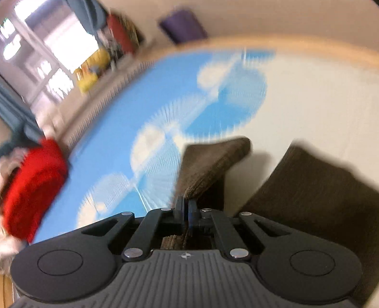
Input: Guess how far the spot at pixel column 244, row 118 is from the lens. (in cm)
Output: 35.1 cm.
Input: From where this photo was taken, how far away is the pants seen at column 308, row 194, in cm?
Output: 19.1 cm.
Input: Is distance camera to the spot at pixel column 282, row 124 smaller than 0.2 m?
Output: No.
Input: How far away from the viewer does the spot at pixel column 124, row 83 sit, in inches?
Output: 46.5 in.
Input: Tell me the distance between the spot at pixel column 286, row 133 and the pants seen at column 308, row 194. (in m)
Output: 0.122 m.
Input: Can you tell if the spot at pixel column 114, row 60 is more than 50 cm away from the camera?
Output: Yes.
